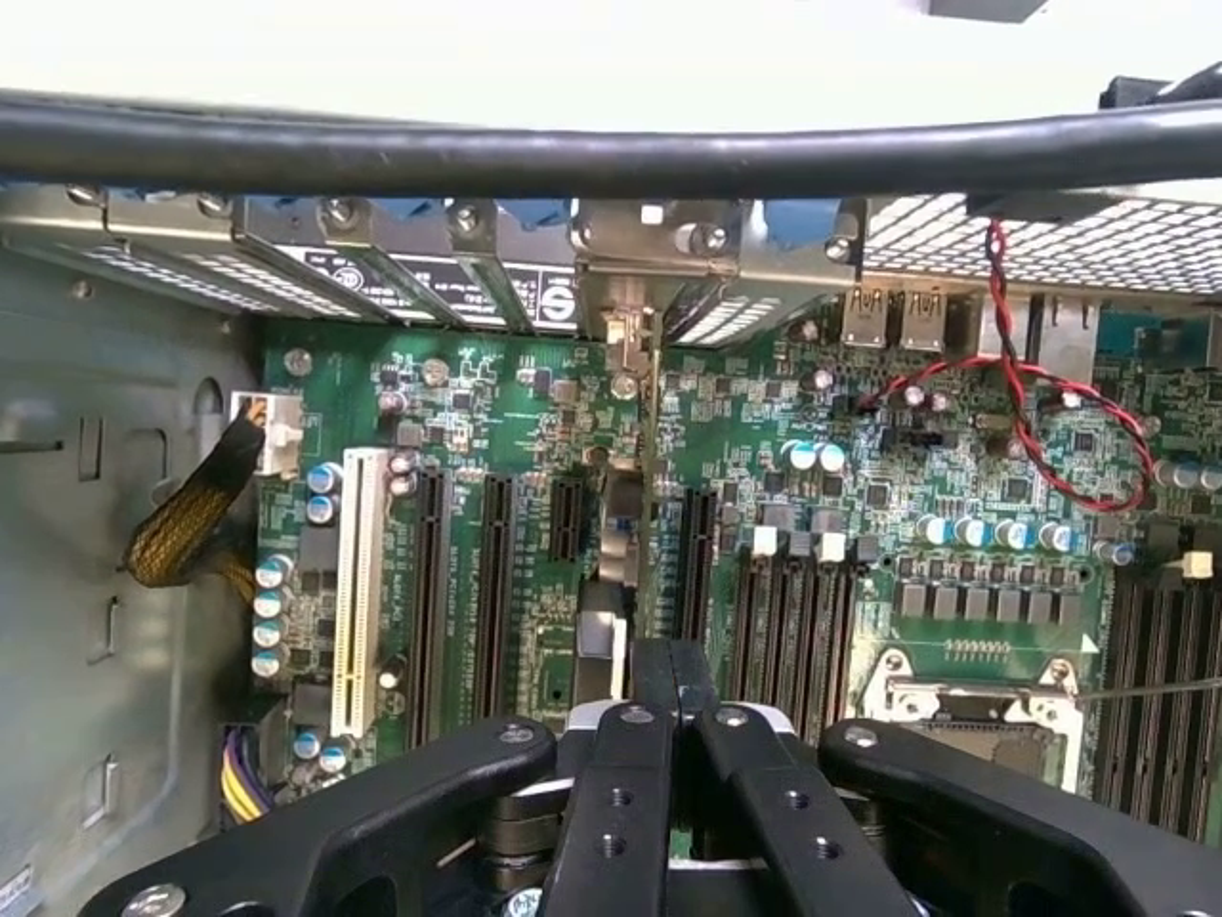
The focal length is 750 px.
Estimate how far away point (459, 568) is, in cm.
23.4
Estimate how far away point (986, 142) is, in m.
0.08
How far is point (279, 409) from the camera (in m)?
0.21
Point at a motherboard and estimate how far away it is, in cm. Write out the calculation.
Location: (499, 511)
Endpoints: (258, 543), (1183, 577)
Apparent span = √((1183 - 258)² + (577 - 543)²) = 926 px
Actual span ≈ 28.4 cm
Distance = focal length × actual span / apparent span = 750 × 28.4 / 926 = 23.0 cm
